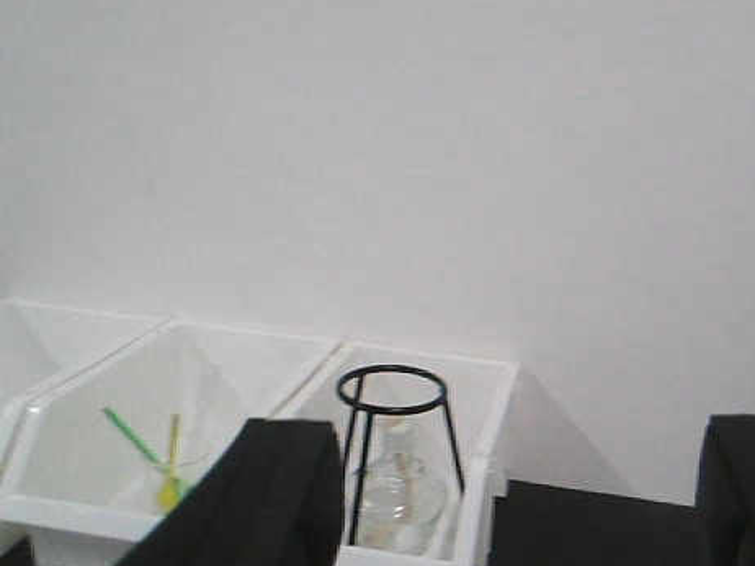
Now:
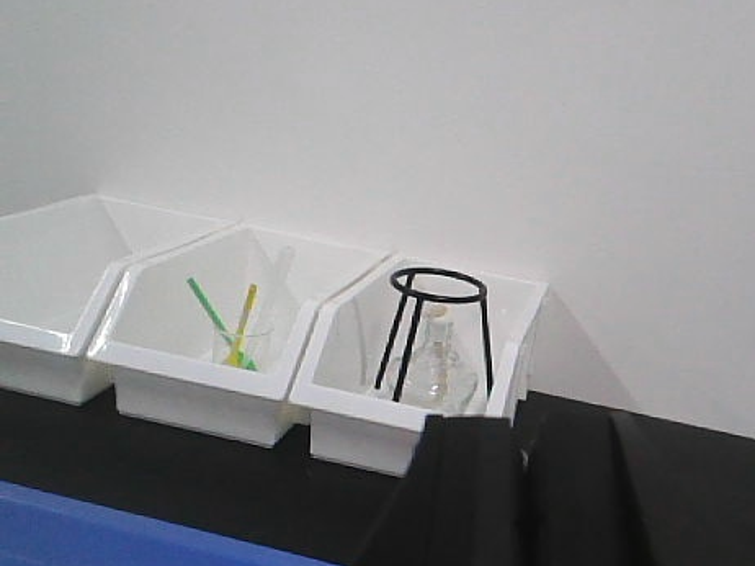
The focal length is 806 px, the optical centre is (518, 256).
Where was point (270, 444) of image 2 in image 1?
out of view
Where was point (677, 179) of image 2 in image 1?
[652, 242]
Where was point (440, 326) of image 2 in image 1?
[399, 435]
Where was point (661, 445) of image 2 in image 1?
[657, 540]
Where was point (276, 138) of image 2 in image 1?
[207, 226]
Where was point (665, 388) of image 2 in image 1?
[657, 469]
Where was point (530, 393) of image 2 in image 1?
[512, 485]
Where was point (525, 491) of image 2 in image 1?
on the gripper
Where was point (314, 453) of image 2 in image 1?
out of view
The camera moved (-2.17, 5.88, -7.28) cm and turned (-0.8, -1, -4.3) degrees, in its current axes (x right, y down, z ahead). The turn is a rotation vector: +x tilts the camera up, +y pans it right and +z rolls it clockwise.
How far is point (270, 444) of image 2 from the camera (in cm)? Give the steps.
Same point in image 1: out of view, so can't triangulate
Estimated depth ~ 62.2 cm
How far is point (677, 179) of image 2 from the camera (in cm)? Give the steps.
Same point in image 1: (652, 242)
Lens distortion: small
Without the rotation = (652, 242) rotated by (0.8, 1, 4.3) degrees = (668, 241)
Shift in y = 241 - 179 = 62 px
Pixels from centre = 241 - 256 = -15 px
Depth = (focal length * move down - pixels from centre * move ahead) / shift = (806 * 5.88 - (-15) * (-7.28)) / 62 = (4739.28 - 109.2) / 62 = 4630.08 / 62 = 74.7 cm
